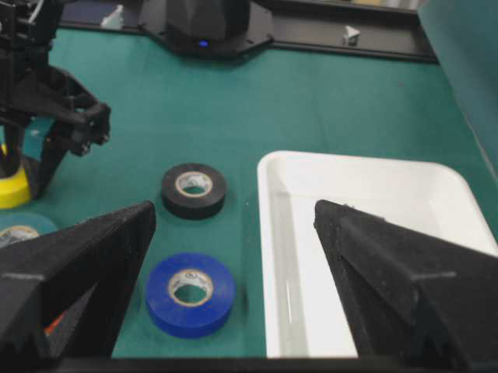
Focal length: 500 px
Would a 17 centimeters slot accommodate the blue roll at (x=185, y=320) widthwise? yes
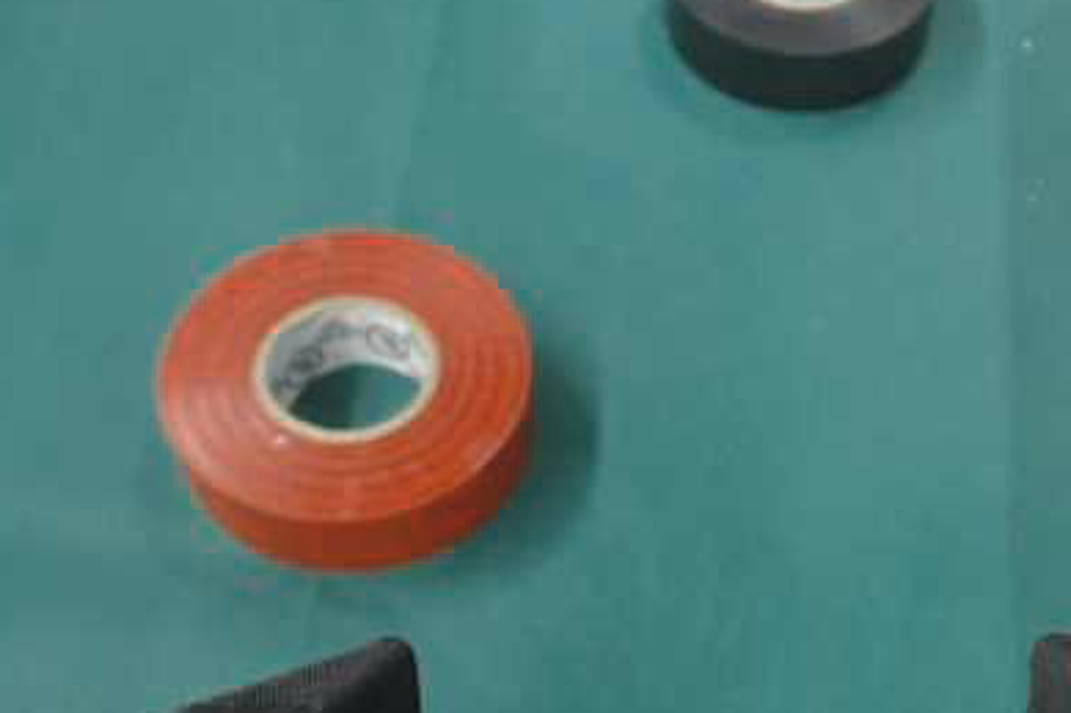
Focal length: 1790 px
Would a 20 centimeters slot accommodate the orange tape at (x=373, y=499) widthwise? yes
